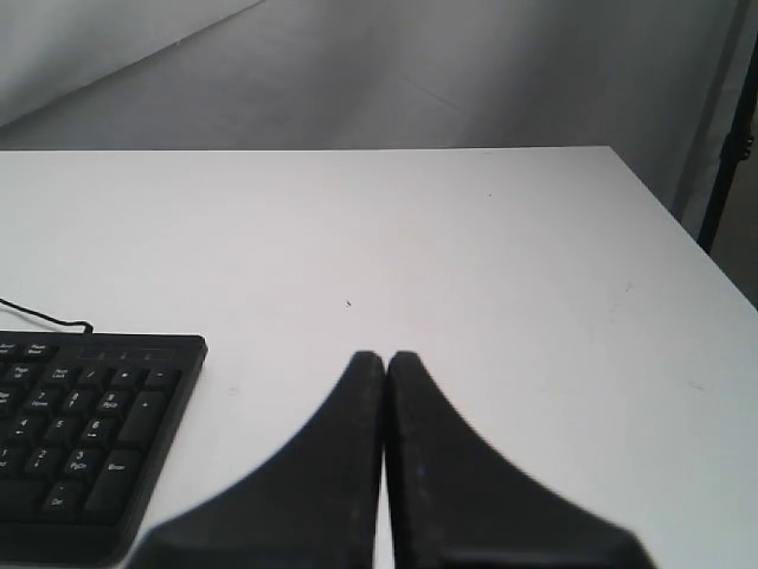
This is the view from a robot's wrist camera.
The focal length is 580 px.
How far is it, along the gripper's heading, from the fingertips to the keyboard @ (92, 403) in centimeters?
17.7
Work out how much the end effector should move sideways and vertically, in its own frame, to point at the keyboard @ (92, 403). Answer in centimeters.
15.6 left, then 11.3 down
